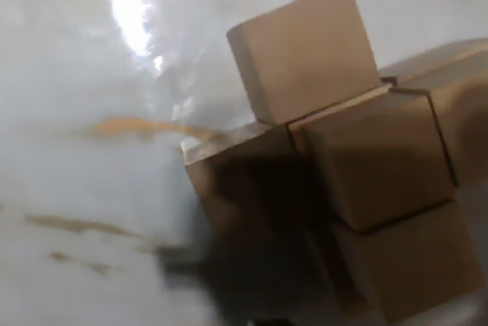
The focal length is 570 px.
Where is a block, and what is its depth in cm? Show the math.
Pixel: (300, 46)
Edge pixels: (286, 7), (324, 107)
Span in pixels = sqrt((324 - 286)^2 + (107 - 7)^2) = 107 px
True span: about 5.4 cm
Distance from the camera = focal length * true span / span in pixels = 570 * 5.4 / 107 = 28.8 cm
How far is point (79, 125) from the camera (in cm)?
36.3
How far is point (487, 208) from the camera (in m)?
0.377
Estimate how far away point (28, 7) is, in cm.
34.9
